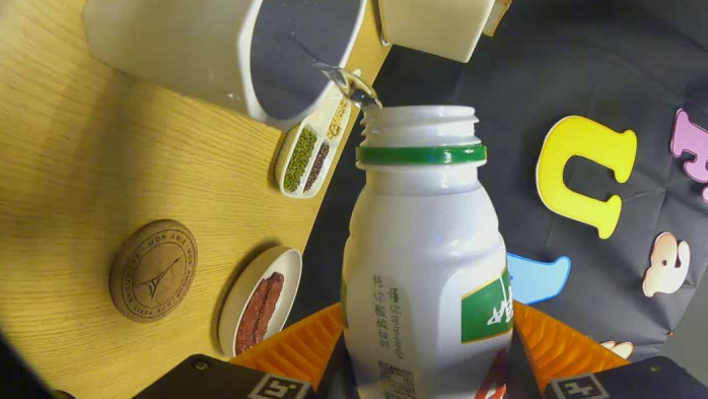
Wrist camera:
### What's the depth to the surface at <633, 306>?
Close to 0.640 metres.

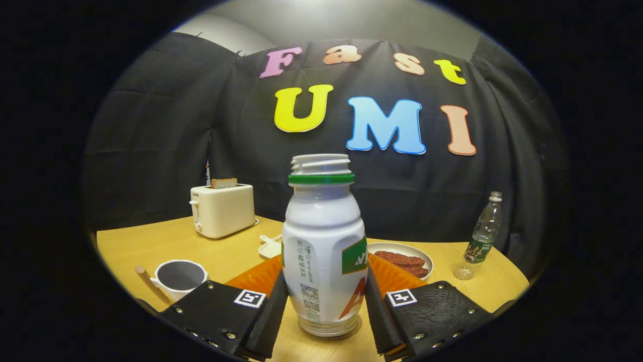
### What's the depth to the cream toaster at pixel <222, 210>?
Close to 0.440 metres.

